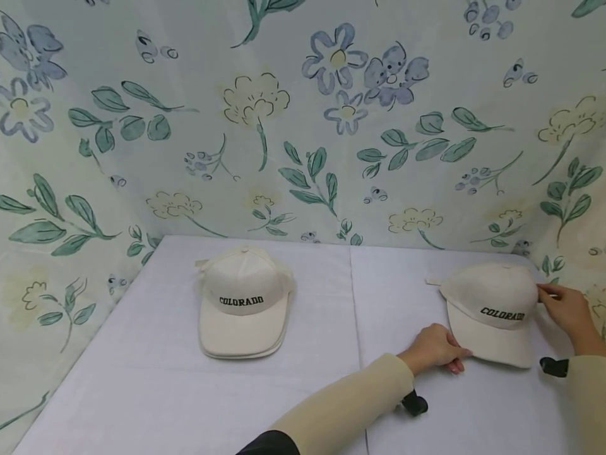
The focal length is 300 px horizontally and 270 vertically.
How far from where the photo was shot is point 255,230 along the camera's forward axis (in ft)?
2.585

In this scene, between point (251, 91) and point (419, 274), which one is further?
point (419, 274)

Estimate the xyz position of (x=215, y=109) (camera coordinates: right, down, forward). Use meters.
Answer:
(-0.158, -0.239, 0.549)

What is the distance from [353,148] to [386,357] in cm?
43.2

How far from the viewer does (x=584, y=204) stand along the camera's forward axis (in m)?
0.634

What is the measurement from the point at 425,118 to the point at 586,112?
0.943 feet

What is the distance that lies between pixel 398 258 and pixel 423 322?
0.676ft

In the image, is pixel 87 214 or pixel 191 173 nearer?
pixel 87 214

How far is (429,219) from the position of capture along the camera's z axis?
721mm

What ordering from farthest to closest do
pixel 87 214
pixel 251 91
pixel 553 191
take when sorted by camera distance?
1. pixel 553 191
2. pixel 87 214
3. pixel 251 91

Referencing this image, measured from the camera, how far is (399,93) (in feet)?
1.669

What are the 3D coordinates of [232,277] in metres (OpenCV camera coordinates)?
(-0.128, 0.101, 0.552)

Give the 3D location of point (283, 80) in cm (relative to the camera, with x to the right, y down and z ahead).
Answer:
(-3.2, -28.1, 51.1)

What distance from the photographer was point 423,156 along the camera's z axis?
59.7cm

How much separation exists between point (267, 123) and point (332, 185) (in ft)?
0.673

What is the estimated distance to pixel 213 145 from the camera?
60.6cm

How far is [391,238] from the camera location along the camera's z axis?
2.560ft

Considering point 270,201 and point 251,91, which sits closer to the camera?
point 251,91

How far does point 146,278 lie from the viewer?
707mm

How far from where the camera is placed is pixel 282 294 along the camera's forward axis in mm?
603

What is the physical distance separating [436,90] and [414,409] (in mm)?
600

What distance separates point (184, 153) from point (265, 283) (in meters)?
0.336

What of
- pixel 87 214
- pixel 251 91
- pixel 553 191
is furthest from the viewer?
pixel 553 191
